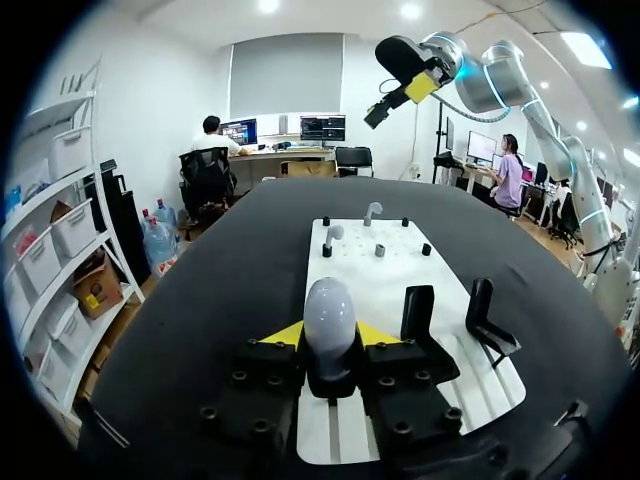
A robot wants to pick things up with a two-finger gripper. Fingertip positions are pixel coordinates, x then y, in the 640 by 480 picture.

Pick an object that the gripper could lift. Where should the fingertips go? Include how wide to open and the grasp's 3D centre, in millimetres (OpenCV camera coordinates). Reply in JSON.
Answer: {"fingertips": [[310, 257], [352, 241]], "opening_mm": 58, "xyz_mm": [3, 6, 233]}

